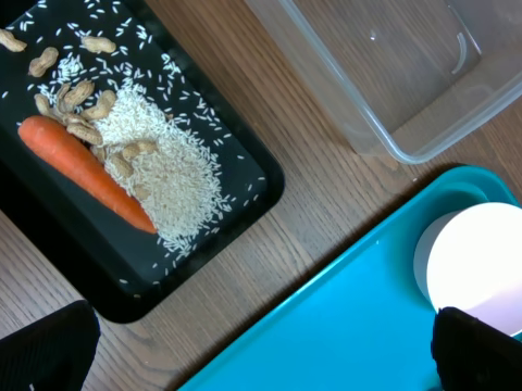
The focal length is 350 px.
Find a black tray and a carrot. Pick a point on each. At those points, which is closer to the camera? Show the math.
Black tray: pixel (95, 248), depth ≈ 31.0 cm
Carrot: pixel (53, 144), depth ≈ 28.0 cm
Depths: 28.0 < 31.0
Closer to the camera: carrot
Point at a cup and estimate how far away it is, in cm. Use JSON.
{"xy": [484, 262], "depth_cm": 33.2}
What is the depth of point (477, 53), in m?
0.34
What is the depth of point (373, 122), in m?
0.23
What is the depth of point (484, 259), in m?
0.33
